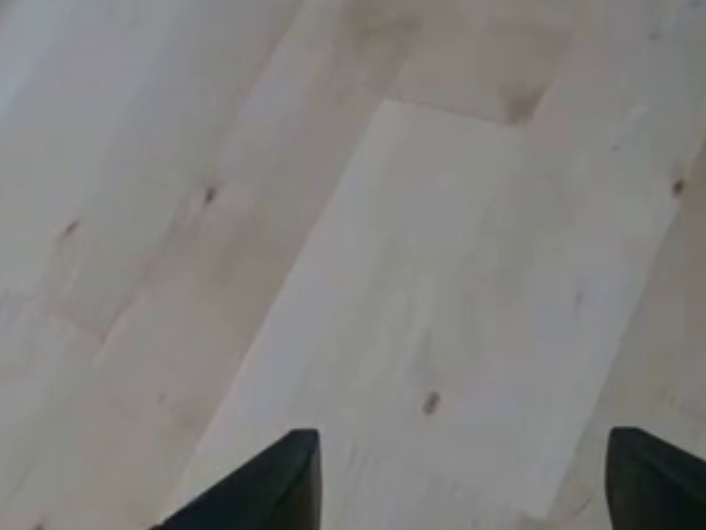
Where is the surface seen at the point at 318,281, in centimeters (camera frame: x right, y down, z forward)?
(-1.0, 0.5, 22.3)

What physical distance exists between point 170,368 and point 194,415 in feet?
0.06

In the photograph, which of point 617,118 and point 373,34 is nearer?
point 617,118

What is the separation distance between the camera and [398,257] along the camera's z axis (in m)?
0.22

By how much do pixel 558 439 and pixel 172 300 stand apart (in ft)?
0.41

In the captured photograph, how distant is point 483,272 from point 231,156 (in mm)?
96

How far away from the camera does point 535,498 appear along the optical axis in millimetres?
177

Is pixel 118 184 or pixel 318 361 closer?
pixel 318 361

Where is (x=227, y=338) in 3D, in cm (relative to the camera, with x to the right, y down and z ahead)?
(-3.7, 2.2, 22.5)

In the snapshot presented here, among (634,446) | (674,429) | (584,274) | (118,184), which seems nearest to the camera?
(634,446)

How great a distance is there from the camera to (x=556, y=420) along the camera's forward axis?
183 millimetres

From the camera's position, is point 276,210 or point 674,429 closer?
point 674,429

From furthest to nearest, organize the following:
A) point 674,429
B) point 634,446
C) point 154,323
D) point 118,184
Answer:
point 118,184 > point 154,323 > point 674,429 > point 634,446

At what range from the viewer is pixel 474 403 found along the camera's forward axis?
0.19 meters

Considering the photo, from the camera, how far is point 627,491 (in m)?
0.10

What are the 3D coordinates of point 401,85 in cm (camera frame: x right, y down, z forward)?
(1.6, -5.6, 24.5)

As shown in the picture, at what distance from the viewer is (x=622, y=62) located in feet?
0.73

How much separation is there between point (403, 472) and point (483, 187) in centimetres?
8.4

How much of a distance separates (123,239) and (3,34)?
0.13 m

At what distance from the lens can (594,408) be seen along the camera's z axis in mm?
182

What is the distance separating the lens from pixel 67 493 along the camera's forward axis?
220 millimetres

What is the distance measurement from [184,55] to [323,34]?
5.4cm

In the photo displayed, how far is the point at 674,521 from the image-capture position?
8.2 cm
